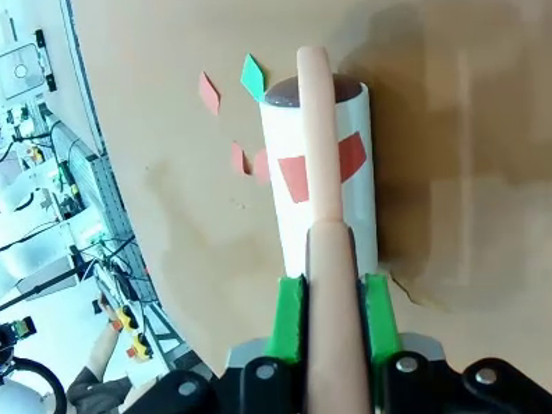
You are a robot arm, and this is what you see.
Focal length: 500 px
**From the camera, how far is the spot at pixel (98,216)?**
1730 millimetres.

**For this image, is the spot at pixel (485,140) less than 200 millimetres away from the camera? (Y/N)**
Y.

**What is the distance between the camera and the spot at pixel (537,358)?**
193 millimetres.

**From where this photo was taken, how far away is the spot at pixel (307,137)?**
167 millimetres.

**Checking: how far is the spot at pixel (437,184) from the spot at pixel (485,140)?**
36 millimetres.

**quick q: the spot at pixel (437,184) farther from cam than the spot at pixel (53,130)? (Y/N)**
N.

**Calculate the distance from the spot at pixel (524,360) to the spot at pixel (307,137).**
140 millimetres.

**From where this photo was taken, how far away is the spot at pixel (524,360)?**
199 millimetres.

